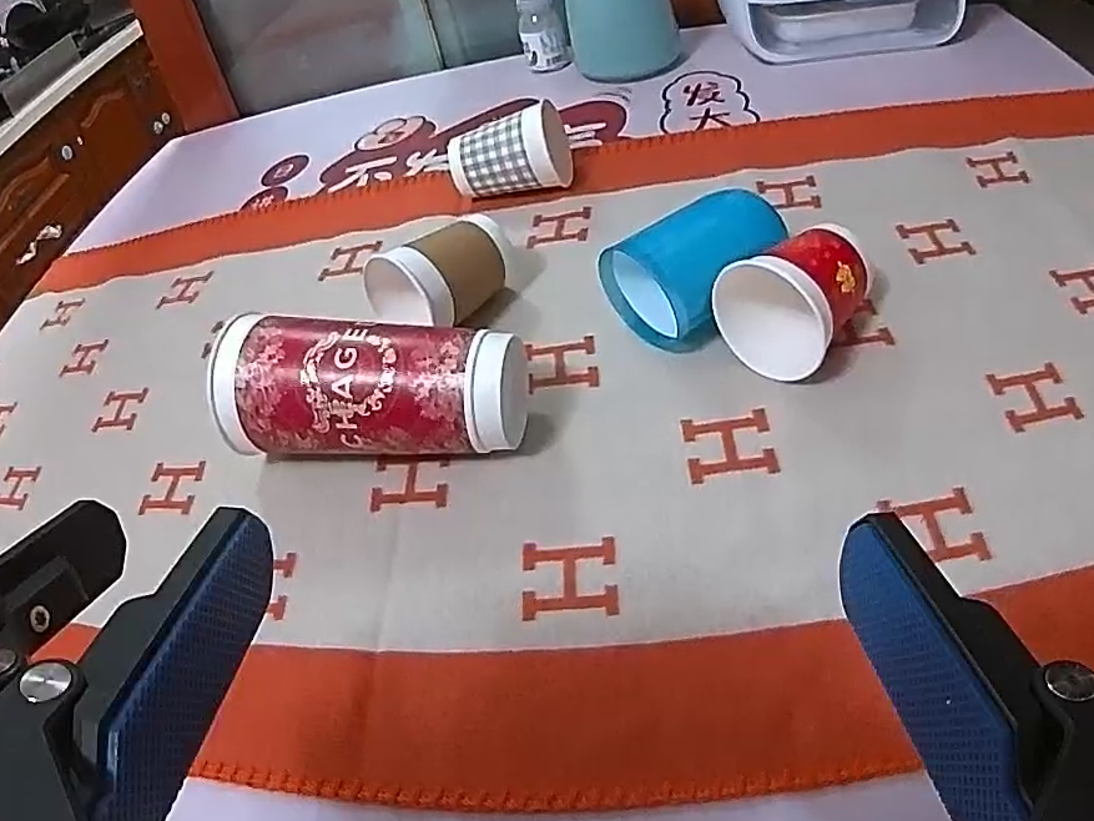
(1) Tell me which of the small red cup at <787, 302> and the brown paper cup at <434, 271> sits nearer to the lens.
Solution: small red cup
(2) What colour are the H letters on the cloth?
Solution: Orange-red
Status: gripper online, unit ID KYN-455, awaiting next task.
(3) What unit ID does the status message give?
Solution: KYN-455
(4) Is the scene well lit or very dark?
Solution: Well lit
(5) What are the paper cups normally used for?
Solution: Holding drinks
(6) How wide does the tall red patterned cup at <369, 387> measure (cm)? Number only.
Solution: 7.6
